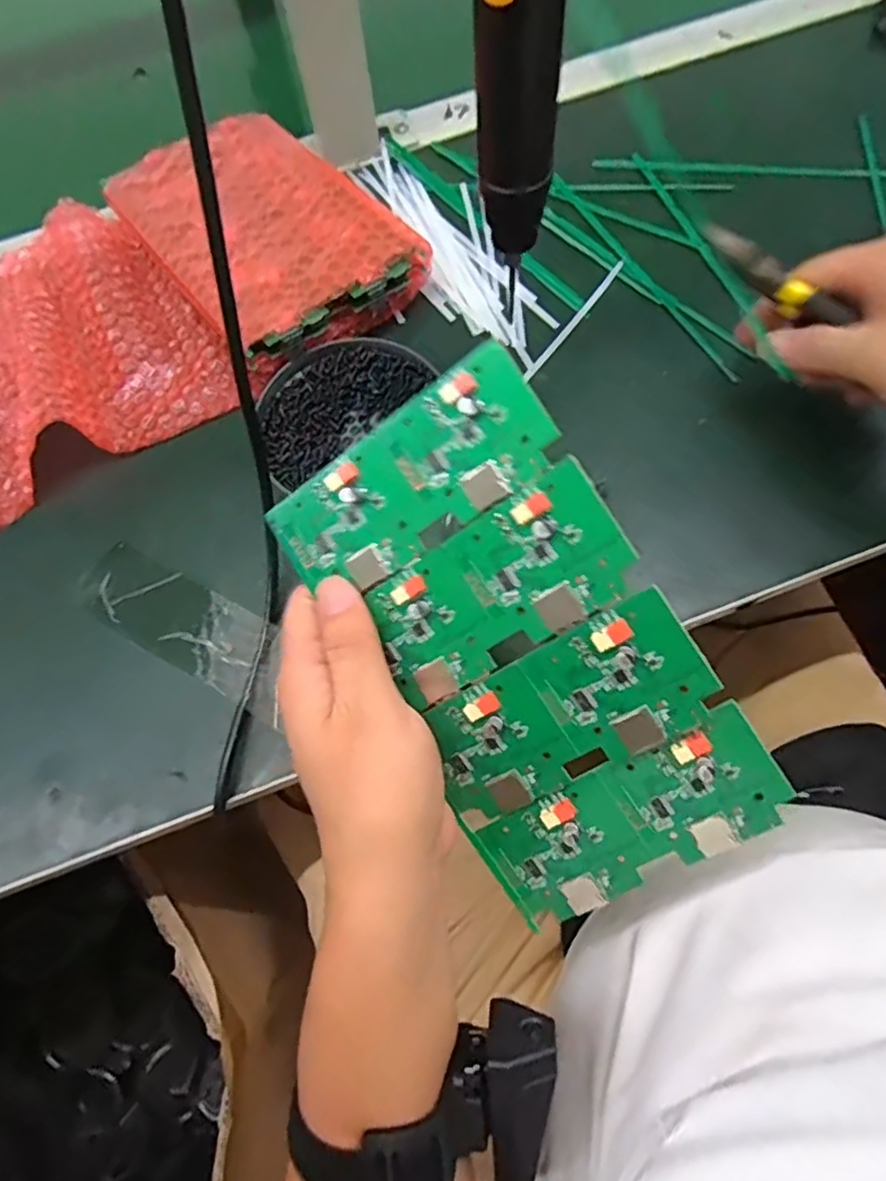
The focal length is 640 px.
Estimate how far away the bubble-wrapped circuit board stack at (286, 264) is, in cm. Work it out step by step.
Edge pixels: (179, 140), (350, 336)
Physical size ≈ 17.0 cm
Apparent size = √((350 - 179)² + (336 - 140)²) = 260 px
Distance from the camera = focal length × physical size / apparent size = 640 × 17.0 / 260 = 41.8 cm
